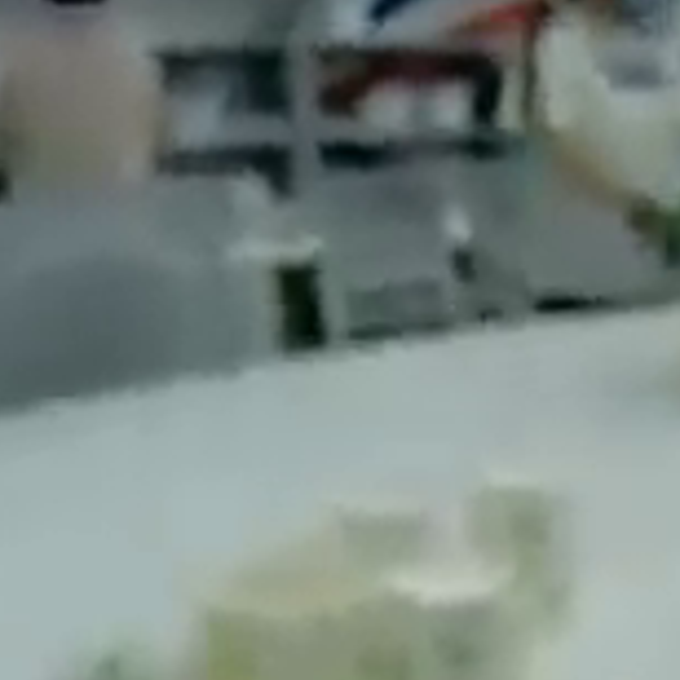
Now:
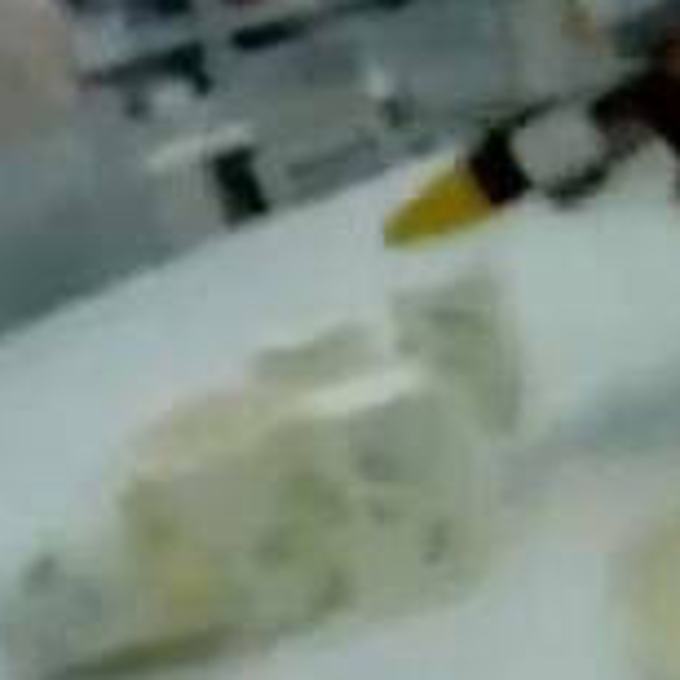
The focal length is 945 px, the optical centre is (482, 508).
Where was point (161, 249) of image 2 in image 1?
[226, 354]
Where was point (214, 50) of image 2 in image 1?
[301, 157]
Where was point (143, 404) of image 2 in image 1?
[196, 515]
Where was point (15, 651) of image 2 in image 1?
out of view
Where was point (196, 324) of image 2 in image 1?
[255, 446]
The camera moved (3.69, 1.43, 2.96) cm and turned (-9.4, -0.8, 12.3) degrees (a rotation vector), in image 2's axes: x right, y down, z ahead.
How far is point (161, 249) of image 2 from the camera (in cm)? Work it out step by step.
Same point in image 1: (226, 354)
Lens distortion: too large to triangulate
Depth by eye ≈ 114.3 cm
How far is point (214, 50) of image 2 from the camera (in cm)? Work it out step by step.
Same point in image 1: (301, 157)
Lens distortion: too large to triangulate
Depth by eye ≈ 466.6 cm
